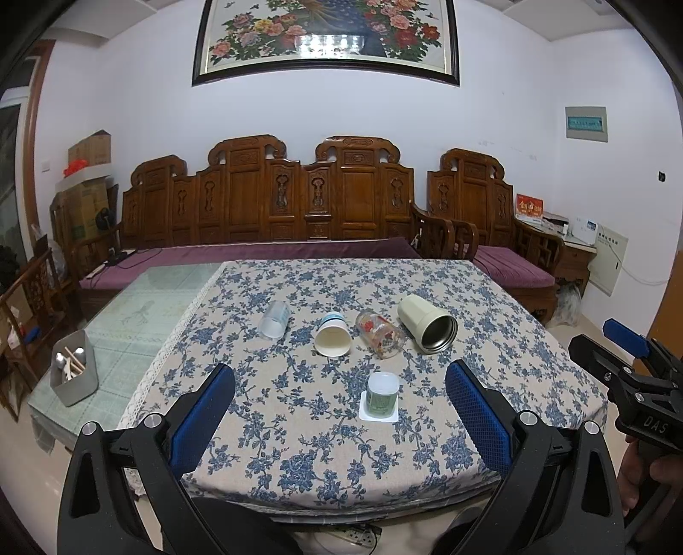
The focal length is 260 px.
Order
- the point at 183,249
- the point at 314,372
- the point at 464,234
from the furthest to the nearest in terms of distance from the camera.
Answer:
the point at 183,249 > the point at 464,234 > the point at 314,372

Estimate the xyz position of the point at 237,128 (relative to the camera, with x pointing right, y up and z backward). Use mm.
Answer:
(-669, 1045, -1370)

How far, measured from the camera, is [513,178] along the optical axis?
1526 mm

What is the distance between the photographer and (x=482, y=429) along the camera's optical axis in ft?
0.246

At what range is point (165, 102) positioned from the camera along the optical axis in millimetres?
1197

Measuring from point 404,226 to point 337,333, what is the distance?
1263 mm

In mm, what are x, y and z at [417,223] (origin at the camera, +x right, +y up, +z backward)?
(449, 396, -1471)

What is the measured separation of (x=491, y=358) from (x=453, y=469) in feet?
0.945

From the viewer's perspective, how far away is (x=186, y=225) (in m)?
1.509

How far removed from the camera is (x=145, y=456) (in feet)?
0.157

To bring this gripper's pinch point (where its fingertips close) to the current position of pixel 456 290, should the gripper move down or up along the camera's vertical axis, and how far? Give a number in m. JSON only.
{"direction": "up", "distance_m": 0.035}

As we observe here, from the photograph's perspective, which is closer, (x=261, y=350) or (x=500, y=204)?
(x=261, y=350)

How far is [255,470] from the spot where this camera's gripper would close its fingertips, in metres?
0.287

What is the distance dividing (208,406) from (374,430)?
336 mm

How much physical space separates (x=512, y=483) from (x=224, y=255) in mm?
1496

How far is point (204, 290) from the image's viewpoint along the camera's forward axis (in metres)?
0.735

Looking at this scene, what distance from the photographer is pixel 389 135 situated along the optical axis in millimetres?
1448

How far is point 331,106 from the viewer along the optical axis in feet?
4.436

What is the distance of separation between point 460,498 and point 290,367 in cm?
39.2

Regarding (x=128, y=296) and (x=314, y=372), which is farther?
(x=128, y=296)

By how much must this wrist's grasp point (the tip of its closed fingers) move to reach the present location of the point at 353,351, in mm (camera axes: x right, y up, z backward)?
(25, -90, -391)

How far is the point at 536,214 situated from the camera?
5.076ft

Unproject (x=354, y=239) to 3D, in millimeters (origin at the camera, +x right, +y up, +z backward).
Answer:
(81, 313, -1596)

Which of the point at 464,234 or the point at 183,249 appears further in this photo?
the point at 183,249

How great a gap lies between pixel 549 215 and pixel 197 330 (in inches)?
91.42

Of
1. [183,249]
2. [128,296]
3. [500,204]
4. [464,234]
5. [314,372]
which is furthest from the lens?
[500,204]

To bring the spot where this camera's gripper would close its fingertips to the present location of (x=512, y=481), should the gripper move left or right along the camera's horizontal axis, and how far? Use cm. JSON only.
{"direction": "right", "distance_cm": 4.4}
